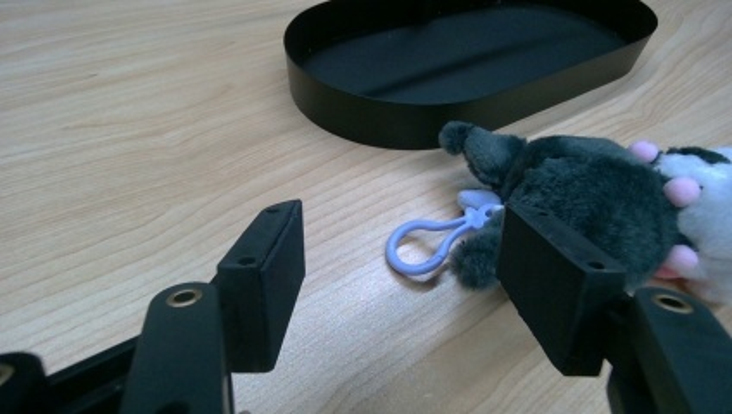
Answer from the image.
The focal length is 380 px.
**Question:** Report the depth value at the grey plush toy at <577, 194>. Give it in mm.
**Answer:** Approximately 131 millimeters.

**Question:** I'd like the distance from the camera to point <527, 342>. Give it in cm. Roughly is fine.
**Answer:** Approximately 14 centimeters.

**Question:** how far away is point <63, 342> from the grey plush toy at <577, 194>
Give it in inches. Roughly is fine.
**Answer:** Approximately 8 inches.

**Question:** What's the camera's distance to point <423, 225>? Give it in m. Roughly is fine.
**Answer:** Approximately 0.17 meters.

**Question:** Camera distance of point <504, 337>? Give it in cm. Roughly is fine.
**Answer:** Approximately 14 centimeters.

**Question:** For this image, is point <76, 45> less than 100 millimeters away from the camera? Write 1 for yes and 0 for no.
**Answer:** 0

